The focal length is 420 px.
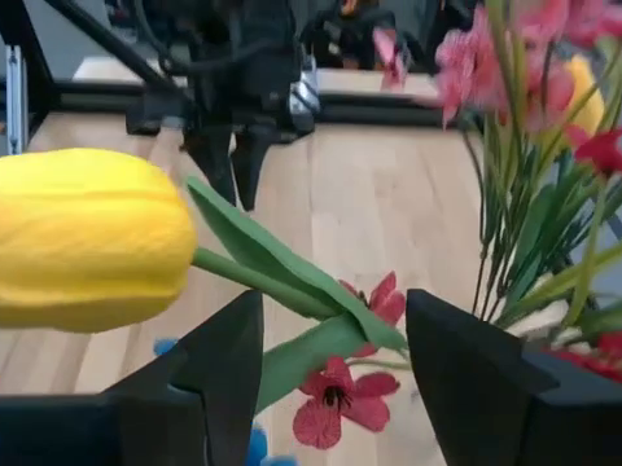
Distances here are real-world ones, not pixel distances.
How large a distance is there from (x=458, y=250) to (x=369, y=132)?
0.27 metres

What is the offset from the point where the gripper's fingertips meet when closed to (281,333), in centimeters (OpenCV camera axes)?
(-3.7, 8.7, 33.0)

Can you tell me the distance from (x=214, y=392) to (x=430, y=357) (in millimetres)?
45

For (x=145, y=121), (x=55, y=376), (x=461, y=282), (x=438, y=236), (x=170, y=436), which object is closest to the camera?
(x=170, y=436)

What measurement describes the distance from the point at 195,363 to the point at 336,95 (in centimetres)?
74.1

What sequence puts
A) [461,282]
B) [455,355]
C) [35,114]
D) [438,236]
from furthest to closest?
[35,114] → [438,236] → [461,282] → [455,355]

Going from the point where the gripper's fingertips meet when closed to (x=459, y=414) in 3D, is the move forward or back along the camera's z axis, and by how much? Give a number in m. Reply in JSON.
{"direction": "back", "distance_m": 0.031}

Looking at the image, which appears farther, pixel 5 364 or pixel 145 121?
pixel 5 364

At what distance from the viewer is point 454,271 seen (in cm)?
52.3

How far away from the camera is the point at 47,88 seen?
628mm

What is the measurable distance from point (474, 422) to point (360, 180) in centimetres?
56.2

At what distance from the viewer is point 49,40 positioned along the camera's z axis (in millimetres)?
610

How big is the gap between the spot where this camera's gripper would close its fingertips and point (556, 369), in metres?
0.05

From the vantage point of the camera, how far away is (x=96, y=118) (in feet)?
2.16

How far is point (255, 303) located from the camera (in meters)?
0.09

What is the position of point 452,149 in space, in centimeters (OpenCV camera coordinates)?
(23.4, -13.8, 69.8)

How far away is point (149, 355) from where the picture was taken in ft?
1.33

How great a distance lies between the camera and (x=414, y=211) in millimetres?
588

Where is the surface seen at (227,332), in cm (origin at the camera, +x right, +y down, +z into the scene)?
(-1.6, 1.9, 7.8)

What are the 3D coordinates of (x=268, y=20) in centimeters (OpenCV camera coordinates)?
(-3.4, -17.3, 33.6)

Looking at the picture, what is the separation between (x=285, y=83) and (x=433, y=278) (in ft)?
0.97

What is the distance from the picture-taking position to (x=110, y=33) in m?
0.59

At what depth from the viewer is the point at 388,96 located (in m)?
0.77

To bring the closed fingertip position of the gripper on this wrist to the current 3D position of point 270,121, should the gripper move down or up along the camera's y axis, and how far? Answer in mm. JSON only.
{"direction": "up", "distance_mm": 128}

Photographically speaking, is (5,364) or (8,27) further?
(8,27)

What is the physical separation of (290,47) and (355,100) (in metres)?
0.42
